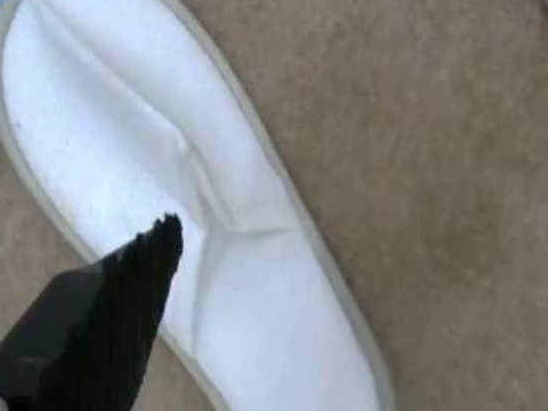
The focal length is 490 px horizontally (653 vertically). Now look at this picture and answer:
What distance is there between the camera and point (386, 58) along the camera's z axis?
291 mm

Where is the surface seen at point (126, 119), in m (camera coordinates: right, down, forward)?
(-0.072, -0.032, 0.257)

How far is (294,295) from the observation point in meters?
0.26

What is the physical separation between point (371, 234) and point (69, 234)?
167mm

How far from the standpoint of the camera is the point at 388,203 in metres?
0.29

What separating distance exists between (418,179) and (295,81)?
8.6 centimetres

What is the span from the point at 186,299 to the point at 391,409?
4.79 inches

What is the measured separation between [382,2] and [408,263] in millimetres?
119

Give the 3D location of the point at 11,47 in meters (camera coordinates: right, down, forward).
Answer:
(-0.133, -0.061, 0.274)

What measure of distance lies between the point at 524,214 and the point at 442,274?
59 millimetres

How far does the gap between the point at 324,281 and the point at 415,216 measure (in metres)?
0.07

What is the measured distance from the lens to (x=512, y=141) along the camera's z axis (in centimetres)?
28.4

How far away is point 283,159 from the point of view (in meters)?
0.29

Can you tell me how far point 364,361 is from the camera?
10.17 inches

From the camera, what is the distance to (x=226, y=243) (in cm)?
26.5

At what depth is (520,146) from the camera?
11.15 inches

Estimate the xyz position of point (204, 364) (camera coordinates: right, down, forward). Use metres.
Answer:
(-0.037, 0.065, 0.270)

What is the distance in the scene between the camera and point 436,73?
0.29m
